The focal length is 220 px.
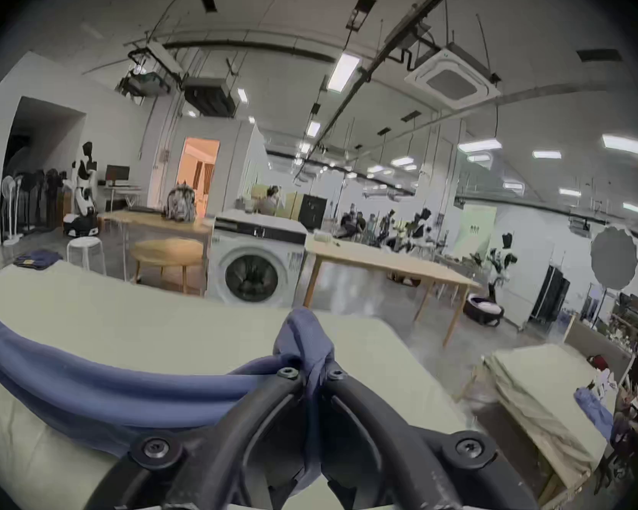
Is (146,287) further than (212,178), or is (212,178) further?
(212,178)

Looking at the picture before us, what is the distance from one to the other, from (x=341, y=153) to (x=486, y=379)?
8577 mm

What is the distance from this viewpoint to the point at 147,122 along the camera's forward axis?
12.882ft

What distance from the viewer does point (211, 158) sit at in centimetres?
569.8

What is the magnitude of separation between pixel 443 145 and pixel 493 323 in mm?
5398

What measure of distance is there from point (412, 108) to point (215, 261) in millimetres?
7604

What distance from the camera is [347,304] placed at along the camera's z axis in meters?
2.675

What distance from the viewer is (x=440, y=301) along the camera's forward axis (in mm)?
3529

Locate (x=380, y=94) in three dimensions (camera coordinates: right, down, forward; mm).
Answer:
(1958, -5050, 5500)

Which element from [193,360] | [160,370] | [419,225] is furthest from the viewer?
[419,225]

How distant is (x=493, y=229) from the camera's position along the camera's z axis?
353.3cm

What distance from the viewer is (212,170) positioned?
543.8cm

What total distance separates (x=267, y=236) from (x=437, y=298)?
11.674 feet

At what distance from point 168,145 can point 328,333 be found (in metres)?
6.740

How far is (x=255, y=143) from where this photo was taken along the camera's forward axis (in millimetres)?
6184

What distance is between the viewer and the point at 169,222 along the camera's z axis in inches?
50.52

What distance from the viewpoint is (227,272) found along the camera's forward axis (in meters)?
1.336

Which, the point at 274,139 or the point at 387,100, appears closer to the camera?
the point at 387,100

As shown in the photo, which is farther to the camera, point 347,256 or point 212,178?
point 212,178

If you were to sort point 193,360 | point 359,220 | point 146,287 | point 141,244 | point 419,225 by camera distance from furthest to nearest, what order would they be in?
point 359,220 > point 419,225 > point 141,244 > point 146,287 > point 193,360

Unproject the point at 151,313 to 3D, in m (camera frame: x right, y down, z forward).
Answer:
(-0.586, 0.197, 0.594)

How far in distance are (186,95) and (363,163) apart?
6.706 meters

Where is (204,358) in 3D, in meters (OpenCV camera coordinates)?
(-0.313, 0.281, 0.495)
